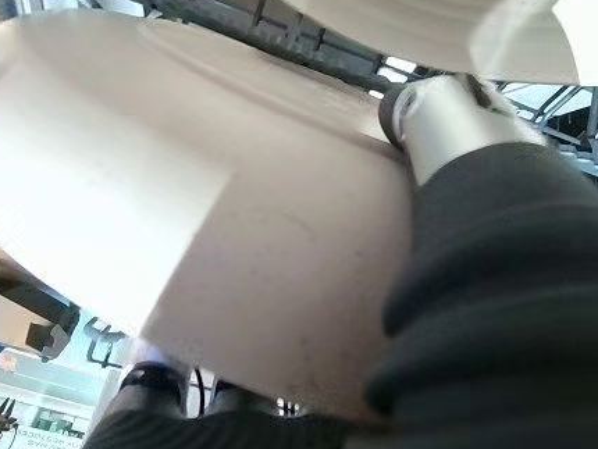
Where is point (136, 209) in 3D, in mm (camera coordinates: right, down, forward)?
(-31, -3, 79)

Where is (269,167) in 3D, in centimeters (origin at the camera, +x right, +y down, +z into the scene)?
(-0.6, -1.1, 8.0)

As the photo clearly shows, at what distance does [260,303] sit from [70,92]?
5.8 cm

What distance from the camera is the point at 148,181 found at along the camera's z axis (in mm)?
79

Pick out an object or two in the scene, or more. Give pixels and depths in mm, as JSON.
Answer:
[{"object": "white plate", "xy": [153, 210], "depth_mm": 79}]

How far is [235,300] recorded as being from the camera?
0.079m

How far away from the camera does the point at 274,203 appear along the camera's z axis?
0.078 metres

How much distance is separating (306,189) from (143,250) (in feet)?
0.108

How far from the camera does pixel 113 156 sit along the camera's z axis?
3.16 inches

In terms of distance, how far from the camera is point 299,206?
0.256 ft

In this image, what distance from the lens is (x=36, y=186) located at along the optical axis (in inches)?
3.28

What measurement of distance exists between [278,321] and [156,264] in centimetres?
2.5

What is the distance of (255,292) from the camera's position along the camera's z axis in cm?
7.8

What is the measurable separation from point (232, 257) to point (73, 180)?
1.40 inches

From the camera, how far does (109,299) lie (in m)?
0.083
